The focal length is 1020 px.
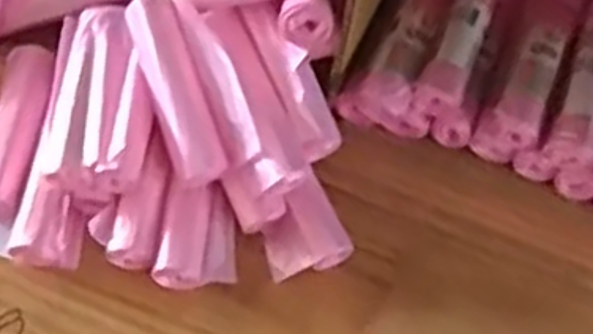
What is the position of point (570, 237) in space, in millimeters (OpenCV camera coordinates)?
(169, 44, 652)

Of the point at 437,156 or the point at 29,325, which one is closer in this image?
the point at 29,325

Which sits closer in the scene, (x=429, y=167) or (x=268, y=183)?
(x=268, y=183)

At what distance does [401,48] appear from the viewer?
64.4 cm

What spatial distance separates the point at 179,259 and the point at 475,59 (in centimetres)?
22.3

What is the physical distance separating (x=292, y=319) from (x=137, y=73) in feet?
0.576

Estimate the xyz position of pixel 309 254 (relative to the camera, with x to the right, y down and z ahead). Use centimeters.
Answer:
(0.8, 5.2, 61.0)

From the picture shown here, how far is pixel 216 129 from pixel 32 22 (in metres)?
0.155

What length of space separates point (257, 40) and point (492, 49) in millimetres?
160

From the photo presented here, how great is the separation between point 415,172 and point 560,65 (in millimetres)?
111

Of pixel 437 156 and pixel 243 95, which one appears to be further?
pixel 437 156

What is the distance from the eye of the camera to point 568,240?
2.132 ft

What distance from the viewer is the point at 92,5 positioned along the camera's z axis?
0.646 meters

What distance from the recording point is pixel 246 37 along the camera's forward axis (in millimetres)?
620

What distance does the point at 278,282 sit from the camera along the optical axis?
0.612 meters

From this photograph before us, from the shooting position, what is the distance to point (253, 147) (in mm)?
602

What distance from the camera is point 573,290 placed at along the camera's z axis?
629 millimetres

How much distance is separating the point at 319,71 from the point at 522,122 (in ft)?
0.412

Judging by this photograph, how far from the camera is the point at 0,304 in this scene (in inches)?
23.35

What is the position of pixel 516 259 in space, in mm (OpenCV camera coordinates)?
(134, 57, 640)

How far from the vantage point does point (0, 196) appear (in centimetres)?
60.8
